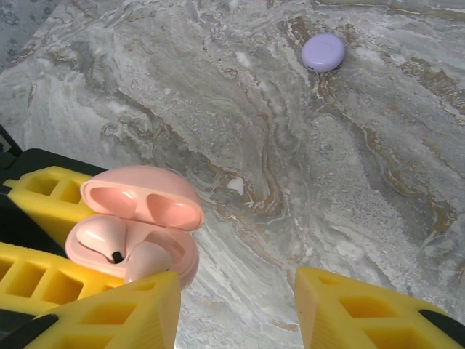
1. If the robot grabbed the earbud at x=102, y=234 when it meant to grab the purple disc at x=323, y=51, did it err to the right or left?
Left.
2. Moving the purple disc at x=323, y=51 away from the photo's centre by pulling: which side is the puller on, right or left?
Right.
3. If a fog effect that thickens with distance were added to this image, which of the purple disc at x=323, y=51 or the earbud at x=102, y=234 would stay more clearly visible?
The earbud.
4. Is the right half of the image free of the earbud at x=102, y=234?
Yes.
